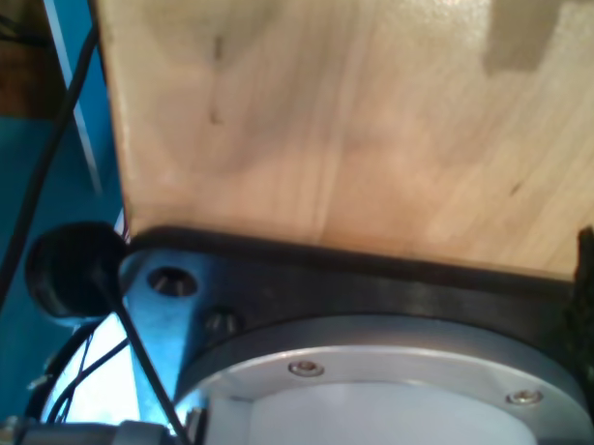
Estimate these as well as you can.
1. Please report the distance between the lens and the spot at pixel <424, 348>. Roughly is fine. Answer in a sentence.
The camera is separated from the spot at pixel <424, 348> by 13 centimetres.
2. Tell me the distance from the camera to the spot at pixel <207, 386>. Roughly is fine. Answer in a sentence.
The camera depth at the spot at pixel <207, 386> is 15 centimetres.
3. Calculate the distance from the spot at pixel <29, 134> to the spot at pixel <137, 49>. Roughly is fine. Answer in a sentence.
The spot at pixel <137, 49> lies at a distance from the spot at pixel <29, 134> of about 83 centimetres.
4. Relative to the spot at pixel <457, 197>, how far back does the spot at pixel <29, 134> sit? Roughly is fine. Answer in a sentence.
Along the viewing axis, the spot at pixel <29, 134> lies beyond the spot at pixel <457, 197> by 72 centimetres.
